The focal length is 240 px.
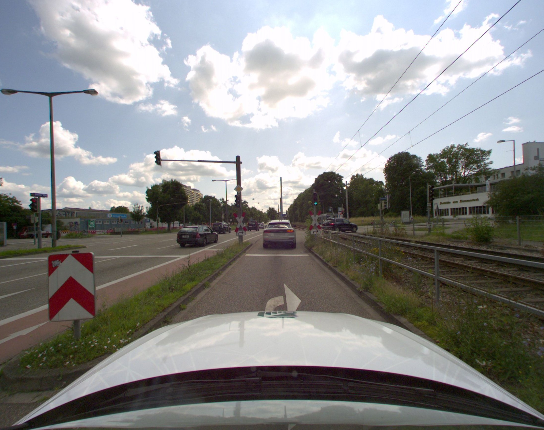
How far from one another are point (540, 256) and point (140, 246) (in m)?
20.0

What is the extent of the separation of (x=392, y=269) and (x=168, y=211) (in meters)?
53.1

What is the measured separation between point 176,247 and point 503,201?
22.4 m

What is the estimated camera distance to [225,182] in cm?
4875

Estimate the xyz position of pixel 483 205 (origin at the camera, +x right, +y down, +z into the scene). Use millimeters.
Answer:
(15828, -650, 17930)

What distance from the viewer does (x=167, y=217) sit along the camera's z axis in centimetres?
5264

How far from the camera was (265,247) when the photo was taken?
14147 mm

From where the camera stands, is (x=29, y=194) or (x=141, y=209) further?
(x=141, y=209)

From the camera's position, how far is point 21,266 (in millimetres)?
9233

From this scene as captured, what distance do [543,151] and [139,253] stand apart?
8629 cm

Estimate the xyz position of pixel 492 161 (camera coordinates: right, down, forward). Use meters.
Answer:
(53.45, -12.83, 58.18)

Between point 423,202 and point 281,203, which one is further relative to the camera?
point 423,202

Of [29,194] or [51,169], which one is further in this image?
[51,169]

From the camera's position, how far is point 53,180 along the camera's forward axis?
600 inches

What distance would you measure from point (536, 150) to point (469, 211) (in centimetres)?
3124

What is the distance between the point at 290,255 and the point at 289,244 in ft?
8.98

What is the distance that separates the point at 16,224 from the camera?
47228 mm

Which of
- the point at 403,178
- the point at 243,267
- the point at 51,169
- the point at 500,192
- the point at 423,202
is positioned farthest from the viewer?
the point at 403,178

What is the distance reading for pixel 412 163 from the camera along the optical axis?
2318 inches

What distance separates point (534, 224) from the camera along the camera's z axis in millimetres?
13990

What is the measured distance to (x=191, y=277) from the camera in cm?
571

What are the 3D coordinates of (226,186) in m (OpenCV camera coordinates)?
(-9.42, -5.63, 48.63)

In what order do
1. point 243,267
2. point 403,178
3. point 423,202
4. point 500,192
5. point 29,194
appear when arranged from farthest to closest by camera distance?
point 403,178 > point 423,202 > point 500,192 > point 29,194 > point 243,267
